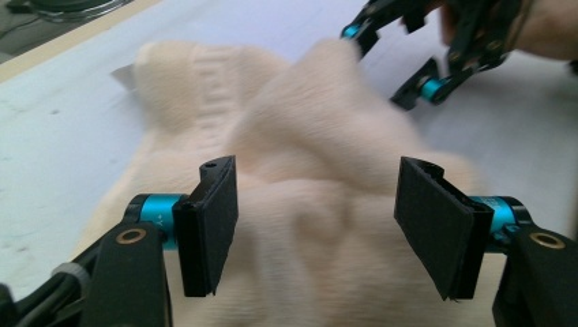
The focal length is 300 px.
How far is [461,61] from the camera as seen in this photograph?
20.9cm

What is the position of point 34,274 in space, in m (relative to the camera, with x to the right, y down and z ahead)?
(-0.169, 0.074, 0.195)

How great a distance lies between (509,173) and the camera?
23.2cm

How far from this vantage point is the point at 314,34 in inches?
13.90

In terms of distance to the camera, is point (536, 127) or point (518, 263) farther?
point (536, 127)

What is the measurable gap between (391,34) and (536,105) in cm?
16.6

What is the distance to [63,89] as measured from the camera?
12.05 inches

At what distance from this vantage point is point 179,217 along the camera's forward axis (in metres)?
0.072

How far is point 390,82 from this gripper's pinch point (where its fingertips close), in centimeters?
22.5

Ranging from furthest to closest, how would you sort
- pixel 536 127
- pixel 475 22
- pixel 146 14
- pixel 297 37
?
1. pixel 146 14
2. pixel 297 37
3. pixel 536 127
4. pixel 475 22

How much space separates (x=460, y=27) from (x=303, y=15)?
0.727ft

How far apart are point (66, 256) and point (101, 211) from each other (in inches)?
1.40

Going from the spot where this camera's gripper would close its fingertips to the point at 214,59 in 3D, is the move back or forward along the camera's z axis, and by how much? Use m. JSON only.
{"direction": "forward", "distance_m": 0.137}

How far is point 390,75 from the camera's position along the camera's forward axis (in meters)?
0.305

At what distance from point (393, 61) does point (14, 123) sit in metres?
0.382

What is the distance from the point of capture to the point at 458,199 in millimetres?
75

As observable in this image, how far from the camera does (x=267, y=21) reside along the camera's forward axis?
376 mm

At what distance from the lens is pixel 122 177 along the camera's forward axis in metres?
0.236

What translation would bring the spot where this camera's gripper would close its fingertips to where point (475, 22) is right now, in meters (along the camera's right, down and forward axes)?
(0.118, -0.105, 0.088)

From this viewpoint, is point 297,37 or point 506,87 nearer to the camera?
point 506,87

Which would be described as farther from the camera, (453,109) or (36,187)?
(453,109)

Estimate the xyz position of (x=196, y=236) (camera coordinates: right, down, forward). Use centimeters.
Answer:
(-2.2, 1.8, 7.2)

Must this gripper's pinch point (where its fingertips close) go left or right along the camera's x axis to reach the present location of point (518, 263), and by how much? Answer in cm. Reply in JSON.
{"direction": "right", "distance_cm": 3.8}

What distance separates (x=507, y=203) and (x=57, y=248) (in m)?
0.259

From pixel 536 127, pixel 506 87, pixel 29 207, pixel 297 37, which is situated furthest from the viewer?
pixel 297 37

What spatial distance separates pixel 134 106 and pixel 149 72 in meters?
0.058

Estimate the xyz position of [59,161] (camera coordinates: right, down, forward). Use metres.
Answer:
(-0.196, -0.002, 0.250)
